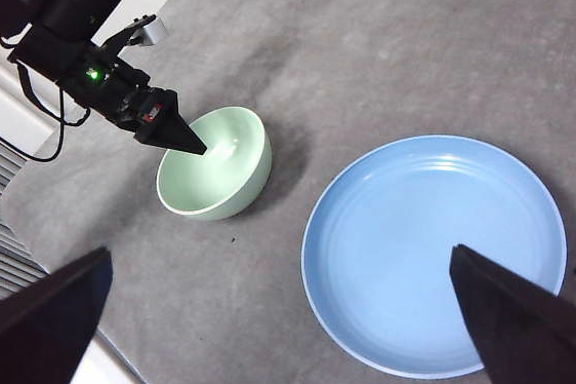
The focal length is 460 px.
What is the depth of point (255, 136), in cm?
51.4
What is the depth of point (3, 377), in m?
0.082
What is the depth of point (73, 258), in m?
0.579
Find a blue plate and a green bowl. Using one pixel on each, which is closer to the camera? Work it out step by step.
Blue plate: at (421, 196), depth ≈ 39.9 cm
Green bowl: at (212, 186), depth ≈ 53.6 cm
Compare the depths: 39.9 < 53.6
Closer: blue plate
